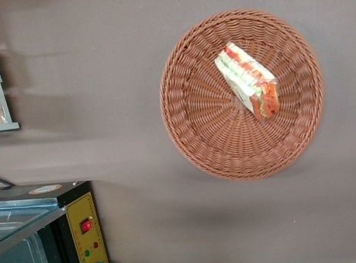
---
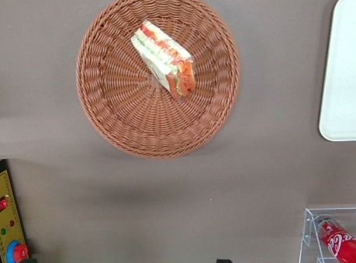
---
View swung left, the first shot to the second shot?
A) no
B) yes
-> A) no
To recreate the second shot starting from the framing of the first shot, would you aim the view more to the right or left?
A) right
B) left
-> A) right
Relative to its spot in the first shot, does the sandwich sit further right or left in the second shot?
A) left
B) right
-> A) left
